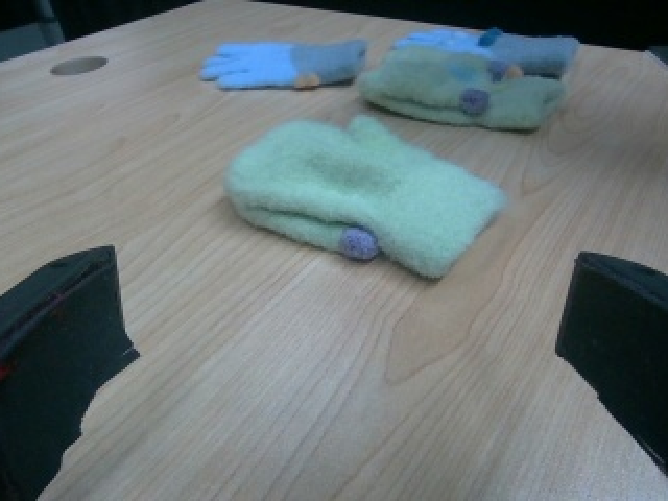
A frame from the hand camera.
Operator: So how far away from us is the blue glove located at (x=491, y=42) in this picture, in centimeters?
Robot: 34.9 centimeters
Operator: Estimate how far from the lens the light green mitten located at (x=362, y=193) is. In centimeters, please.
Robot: 19.6 centimeters
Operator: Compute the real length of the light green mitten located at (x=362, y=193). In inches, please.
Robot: 4.3 inches
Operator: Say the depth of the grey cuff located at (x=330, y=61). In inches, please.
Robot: 12.9 inches
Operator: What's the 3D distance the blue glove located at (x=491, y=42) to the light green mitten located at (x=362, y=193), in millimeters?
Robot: 238 millimeters
